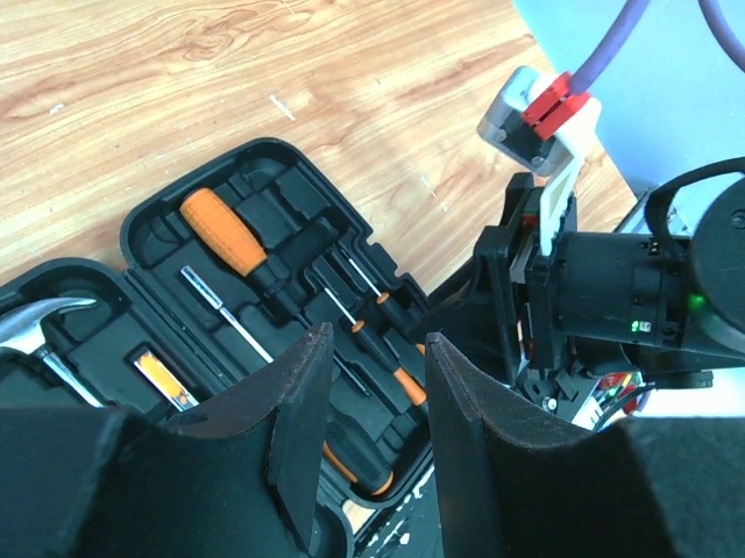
If the hammer at (26, 326) is dragged toward the orange-handled screwdriver at (234, 238), which side of the hammer at (26, 326) trails, left or right?
Left
Which way should the case at (146, 214) slide to reach the farther side edge of the photo, right or left?
Right
Between the claim that the orange-handled screwdriver at (234, 238) is further left than the hammer at (26, 326) and the claim that the hammer at (26, 326) is further left than the orange-handled screwdriver at (234, 238), which is correct, the first claim or the second claim?
The second claim
Of right or left, which half of the picture lacks the part of the case at (146, 214)?
Right
